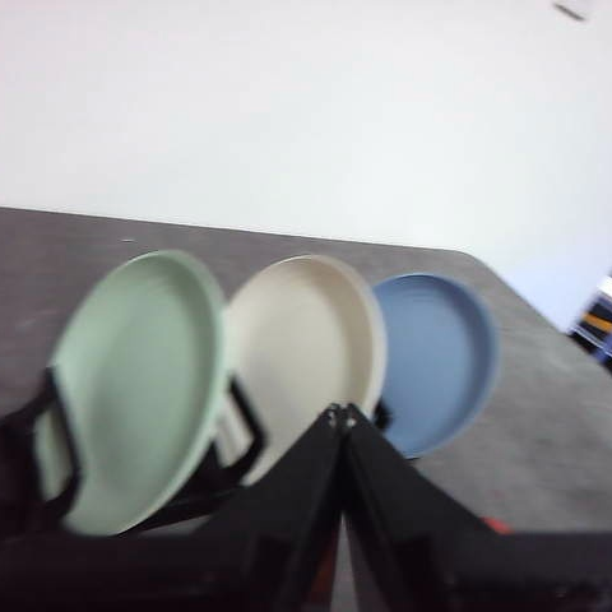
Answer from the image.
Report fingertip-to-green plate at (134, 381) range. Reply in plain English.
The gap between the jaw tips and the green plate at (134, 381) is about 34.3 cm.
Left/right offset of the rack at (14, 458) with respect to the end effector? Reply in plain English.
To line the gripper up with the rack at (14, 458), it needs to move 23.6 cm to the left.
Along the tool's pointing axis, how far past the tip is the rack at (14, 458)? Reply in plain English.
Along where the gripper points, the separation between its tips and the rack at (14, 458) is 24.1 cm.
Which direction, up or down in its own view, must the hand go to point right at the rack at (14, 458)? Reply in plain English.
In the wrist camera frame, the gripper points at the rack at (14, 458) by going down.
